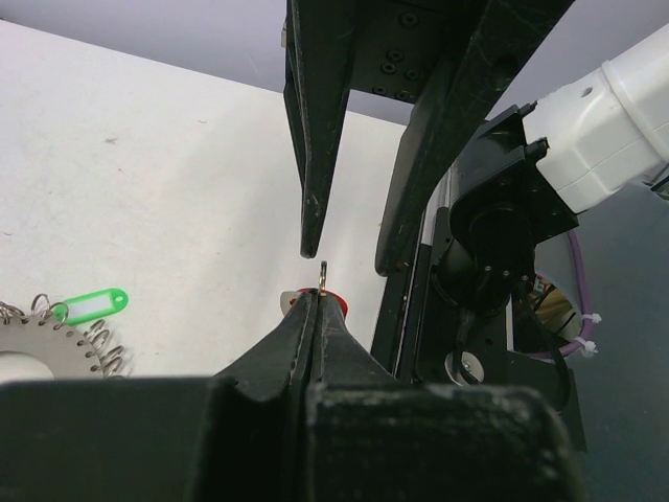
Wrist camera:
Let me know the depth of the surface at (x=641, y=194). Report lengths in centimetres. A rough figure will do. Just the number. 50
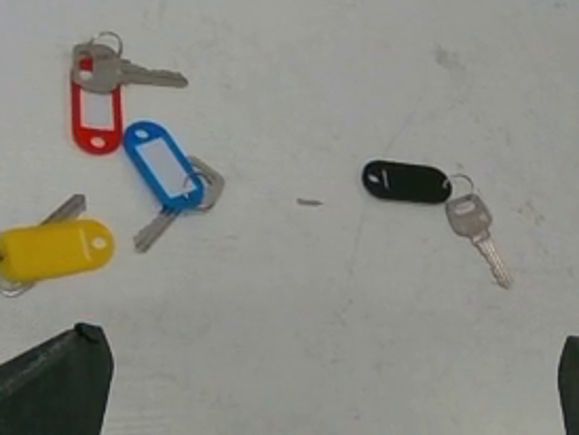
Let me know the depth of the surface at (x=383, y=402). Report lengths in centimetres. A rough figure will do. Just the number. 37
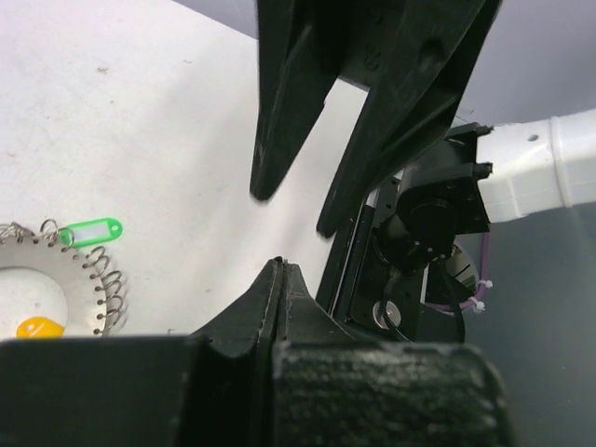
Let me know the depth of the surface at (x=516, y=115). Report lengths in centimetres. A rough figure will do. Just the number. 55
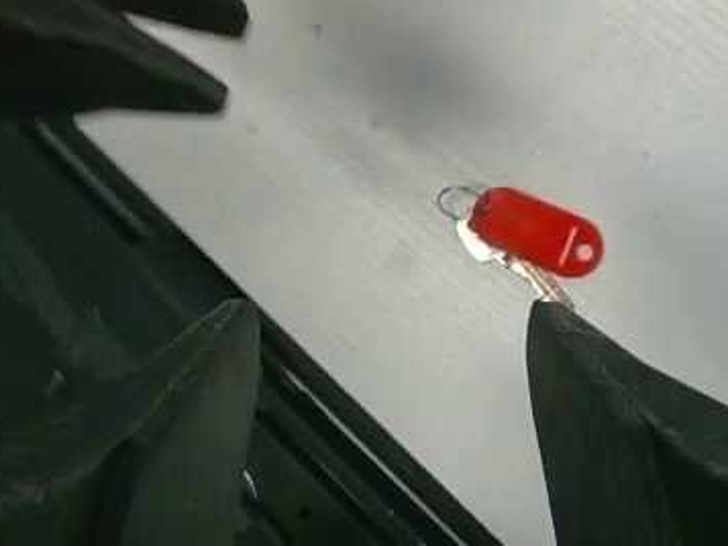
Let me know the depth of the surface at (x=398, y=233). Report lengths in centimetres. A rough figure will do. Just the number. 31
